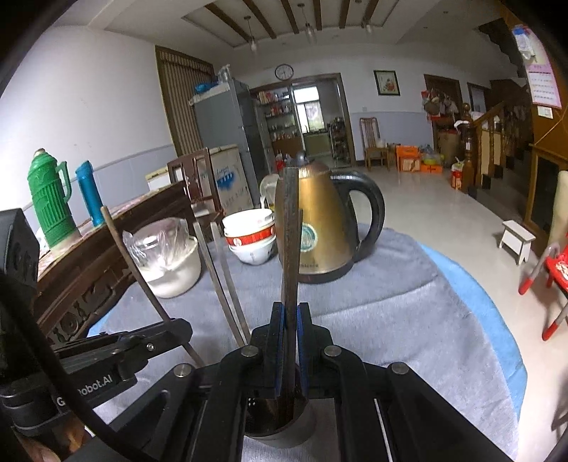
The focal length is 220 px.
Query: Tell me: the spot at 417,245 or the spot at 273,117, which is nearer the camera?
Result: spot at 417,245
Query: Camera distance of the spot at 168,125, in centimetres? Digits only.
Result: 191
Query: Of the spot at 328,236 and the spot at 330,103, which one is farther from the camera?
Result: spot at 330,103
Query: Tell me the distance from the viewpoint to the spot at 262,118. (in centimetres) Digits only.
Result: 328
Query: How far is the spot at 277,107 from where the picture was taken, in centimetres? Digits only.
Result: 382
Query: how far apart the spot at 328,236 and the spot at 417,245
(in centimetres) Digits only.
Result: 24
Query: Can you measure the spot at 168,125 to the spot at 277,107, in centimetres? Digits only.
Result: 270
